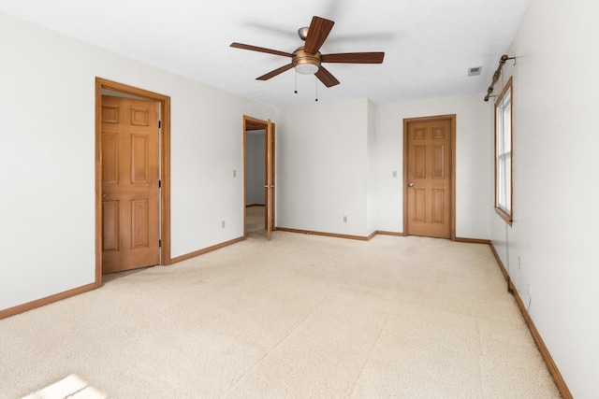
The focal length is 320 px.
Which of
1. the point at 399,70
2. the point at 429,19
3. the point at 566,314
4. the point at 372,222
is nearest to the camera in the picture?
the point at 566,314

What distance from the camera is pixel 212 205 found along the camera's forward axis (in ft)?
15.1

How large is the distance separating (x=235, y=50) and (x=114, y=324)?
2.70 meters

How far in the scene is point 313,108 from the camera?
5.78 m

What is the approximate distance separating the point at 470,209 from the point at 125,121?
507 cm

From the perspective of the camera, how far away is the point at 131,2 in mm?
2377

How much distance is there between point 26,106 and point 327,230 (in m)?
4.36

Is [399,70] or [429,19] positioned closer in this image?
[429,19]

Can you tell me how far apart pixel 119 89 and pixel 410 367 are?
3.62 m

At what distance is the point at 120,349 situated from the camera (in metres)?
2.06

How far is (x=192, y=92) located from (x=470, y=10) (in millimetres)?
3213

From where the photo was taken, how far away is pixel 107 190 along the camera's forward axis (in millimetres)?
3574

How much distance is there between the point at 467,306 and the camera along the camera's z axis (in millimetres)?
2678

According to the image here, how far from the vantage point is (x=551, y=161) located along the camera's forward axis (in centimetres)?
186

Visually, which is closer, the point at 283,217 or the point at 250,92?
the point at 250,92

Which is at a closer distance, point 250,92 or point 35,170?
point 35,170

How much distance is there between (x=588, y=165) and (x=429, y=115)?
4246 mm

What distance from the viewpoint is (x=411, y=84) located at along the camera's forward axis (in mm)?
4461

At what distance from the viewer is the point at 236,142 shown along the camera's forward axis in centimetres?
500

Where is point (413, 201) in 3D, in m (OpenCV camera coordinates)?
(2.00, 0.03, 5.64)

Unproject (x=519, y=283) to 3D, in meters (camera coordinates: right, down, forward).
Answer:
(1.82, 0.70, 2.66)

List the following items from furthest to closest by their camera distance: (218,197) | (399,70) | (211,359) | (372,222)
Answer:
(372,222)
(218,197)
(399,70)
(211,359)

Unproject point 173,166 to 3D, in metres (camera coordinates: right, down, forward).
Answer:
(-1.56, -0.41, 3.98)
